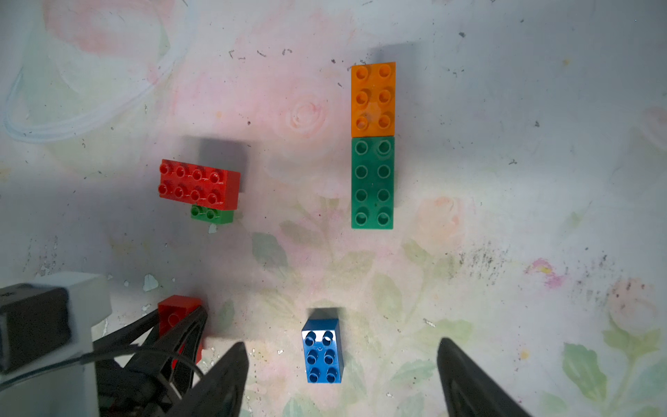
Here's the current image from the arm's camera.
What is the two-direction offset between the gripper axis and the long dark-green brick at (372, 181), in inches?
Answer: right by 1.0 inches and up by 1.2 inches
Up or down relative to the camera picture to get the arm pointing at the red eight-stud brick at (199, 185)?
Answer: up
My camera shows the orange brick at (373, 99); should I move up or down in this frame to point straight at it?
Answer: up
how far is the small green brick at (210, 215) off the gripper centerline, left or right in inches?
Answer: left by 4.6 inches
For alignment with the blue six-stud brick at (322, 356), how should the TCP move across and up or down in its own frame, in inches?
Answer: left by 0.6 inches and down by 4.5 inches
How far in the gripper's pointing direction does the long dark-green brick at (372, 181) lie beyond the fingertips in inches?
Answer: 4.1 inches
